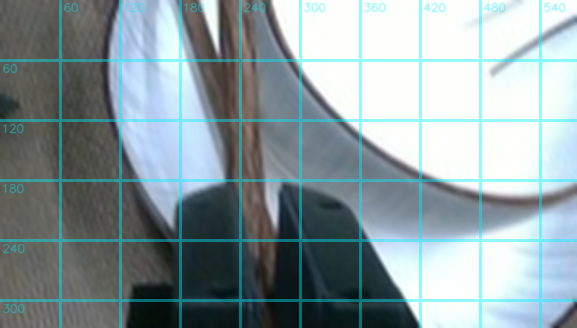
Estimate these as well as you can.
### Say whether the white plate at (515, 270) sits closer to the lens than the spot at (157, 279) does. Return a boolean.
false

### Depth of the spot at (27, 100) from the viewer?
0.24 m

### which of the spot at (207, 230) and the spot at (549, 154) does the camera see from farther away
the spot at (549, 154)

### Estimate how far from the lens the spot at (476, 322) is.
0.24 m

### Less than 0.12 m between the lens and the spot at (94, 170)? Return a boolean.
false

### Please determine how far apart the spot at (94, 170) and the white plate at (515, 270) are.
0.15 m

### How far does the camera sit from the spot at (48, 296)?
0.20 m

